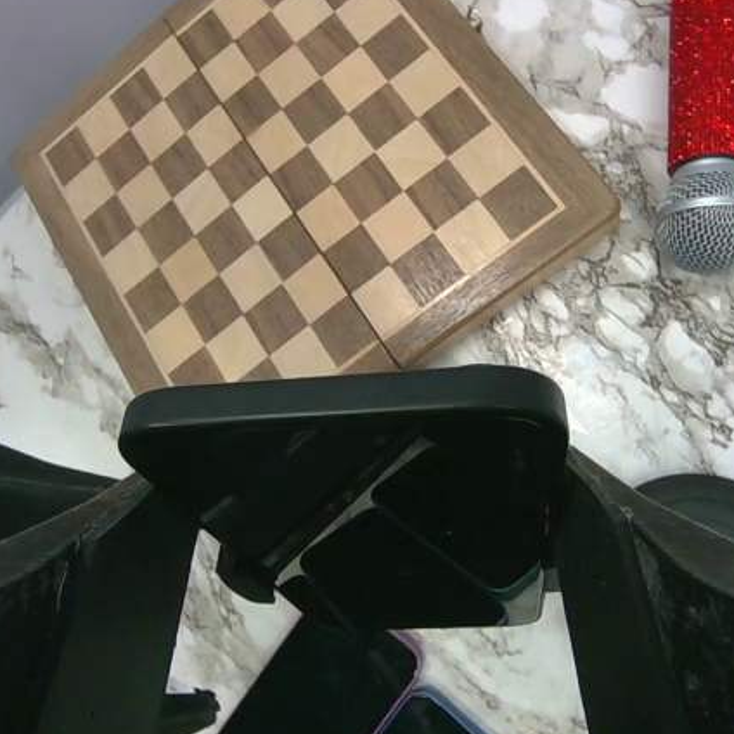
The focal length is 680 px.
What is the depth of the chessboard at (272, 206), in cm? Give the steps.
Actual size ≈ 28.6 cm
Edge pixels: (104, 335), (485, 44)
Size in the image = √((485 - 104)² + (335 - 44)²) = 479 px
Depth = focal length · actual size / size in the image = 680 · 28.6 / 479 = 40.6 cm
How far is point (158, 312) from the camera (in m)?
0.41
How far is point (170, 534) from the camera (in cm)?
12.6
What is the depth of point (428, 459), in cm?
11.0
